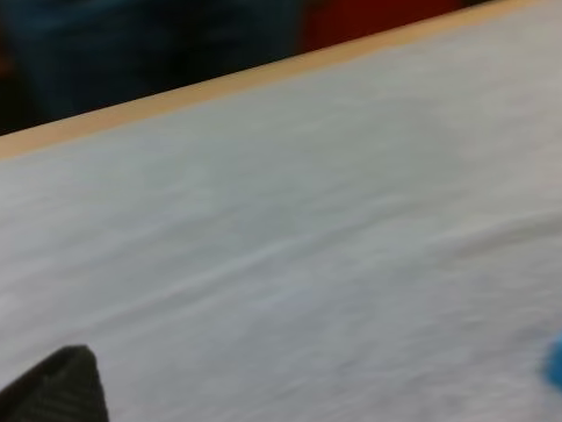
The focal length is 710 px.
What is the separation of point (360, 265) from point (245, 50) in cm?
39.1

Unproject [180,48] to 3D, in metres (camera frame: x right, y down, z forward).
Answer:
(-0.112, -0.182, 0.801)

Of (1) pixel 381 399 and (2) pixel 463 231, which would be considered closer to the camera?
(1) pixel 381 399

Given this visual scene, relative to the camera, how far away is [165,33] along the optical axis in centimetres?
77.5

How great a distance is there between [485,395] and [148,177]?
348 millimetres

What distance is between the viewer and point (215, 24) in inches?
31.00

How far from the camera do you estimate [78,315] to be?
1.695 ft

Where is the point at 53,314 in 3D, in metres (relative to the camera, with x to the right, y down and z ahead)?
(-0.161, 0.074, 0.520)

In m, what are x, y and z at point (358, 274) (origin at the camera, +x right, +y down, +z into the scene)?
(0.056, 0.047, 0.512)

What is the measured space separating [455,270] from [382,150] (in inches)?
6.17

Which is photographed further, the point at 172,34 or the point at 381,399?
the point at 172,34

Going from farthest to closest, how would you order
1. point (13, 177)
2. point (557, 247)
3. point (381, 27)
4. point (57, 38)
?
point (381, 27) → point (57, 38) → point (13, 177) → point (557, 247)

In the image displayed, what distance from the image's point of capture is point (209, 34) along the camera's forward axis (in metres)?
0.797

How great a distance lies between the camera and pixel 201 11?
0.768 metres

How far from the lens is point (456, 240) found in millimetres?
526

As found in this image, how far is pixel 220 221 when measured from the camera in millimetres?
575

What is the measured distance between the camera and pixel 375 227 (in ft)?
1.798

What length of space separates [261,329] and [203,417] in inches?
2.88

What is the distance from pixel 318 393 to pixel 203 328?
9.8 centimetres

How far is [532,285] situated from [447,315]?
0.217ft

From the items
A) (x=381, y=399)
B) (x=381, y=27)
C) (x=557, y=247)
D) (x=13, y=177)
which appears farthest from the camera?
(x=381, y=27)

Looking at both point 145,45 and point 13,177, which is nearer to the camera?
point 13,177

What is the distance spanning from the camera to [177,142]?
66.8cm
